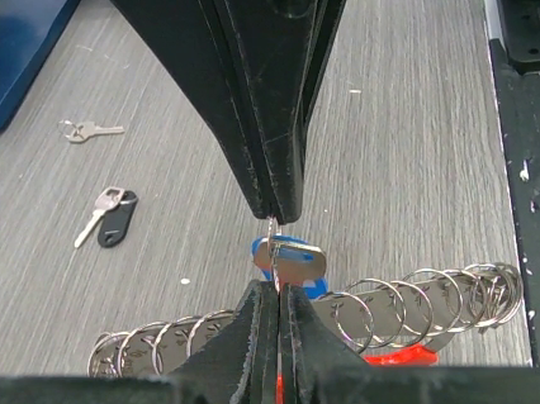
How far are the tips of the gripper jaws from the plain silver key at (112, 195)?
About 10 inches
